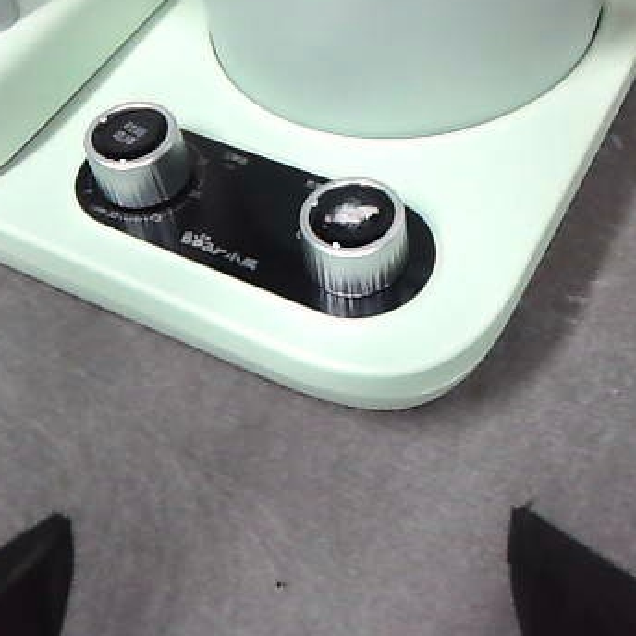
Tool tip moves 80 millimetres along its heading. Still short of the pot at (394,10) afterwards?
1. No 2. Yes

2

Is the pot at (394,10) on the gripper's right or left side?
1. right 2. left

1

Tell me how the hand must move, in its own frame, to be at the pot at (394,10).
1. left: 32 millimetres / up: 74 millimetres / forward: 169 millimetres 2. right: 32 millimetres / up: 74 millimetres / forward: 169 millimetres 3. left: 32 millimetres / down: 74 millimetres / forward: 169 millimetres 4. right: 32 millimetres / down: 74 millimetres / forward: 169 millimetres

2

